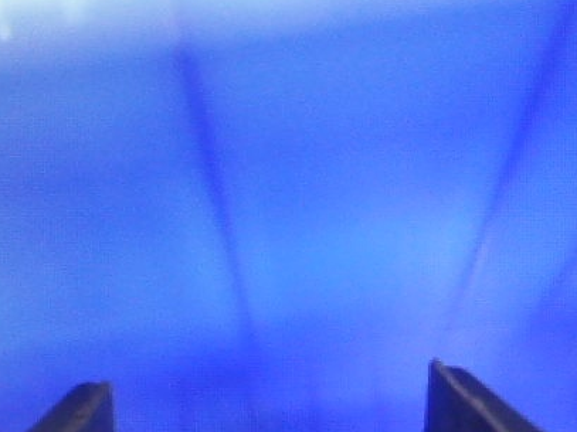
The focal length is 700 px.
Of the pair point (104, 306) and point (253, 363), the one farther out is point (253, 363).
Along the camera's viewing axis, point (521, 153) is 15.8 cm out.
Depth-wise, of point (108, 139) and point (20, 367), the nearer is point (108, 139).
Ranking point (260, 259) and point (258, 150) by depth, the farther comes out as point (260, 259).
